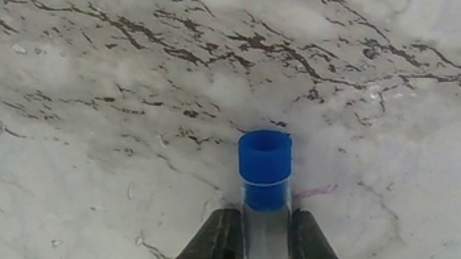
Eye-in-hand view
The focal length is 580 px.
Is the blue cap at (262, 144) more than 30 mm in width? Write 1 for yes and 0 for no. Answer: 0
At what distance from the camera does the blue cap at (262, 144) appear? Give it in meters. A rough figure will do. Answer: The z-distance from the camera to the blue cap at (262, 144) is 0.14 m.
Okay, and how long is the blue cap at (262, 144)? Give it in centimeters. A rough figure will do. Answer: The estimate for the length of the blue cap at (262, 144) is 2 cm.
